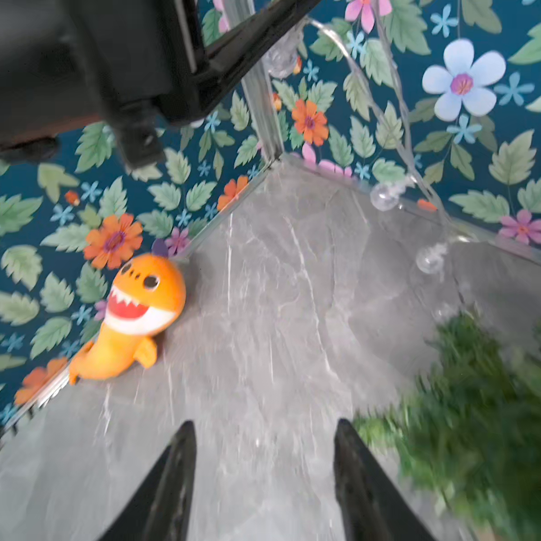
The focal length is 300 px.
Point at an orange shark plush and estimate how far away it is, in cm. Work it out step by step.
Pixel: (148, 290)
Opposite edges: (104, 379), (167, 259)
Apparent size = √((167 − 104)² + (379 − 259)²) = 136 px
True size ≈ 19.4 cm
Depth = focal length × true size ÷ apparent size = 300 × 19.4 ÷ 136 = 42.8 cm
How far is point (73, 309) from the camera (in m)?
0.54
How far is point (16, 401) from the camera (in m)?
0.53
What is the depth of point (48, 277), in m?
0.49
